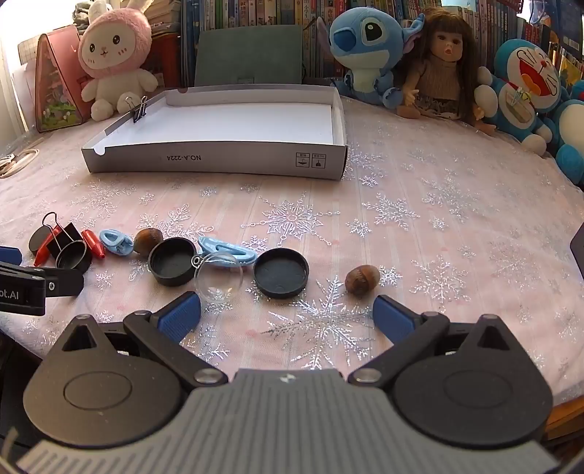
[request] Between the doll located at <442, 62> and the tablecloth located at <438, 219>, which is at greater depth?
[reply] The doll.
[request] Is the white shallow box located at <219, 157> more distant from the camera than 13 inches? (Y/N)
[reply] N.
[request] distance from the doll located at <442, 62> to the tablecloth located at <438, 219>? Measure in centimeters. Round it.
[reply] 36 centimeters.
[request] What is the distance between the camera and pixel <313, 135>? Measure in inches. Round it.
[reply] 12 inches.
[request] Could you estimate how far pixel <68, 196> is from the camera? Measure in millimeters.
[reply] 232 millimeters.
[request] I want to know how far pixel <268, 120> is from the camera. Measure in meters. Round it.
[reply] 0.34 meters.
